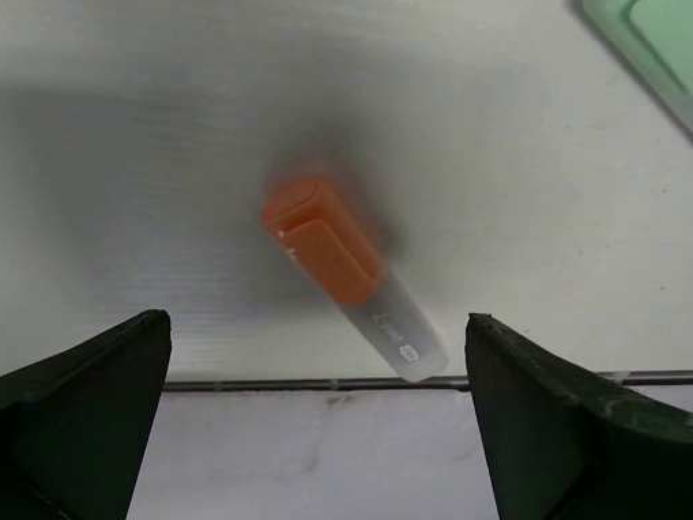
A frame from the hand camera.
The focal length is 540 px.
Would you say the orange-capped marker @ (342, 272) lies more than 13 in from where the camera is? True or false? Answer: false
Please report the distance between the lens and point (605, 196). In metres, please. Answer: 0.185
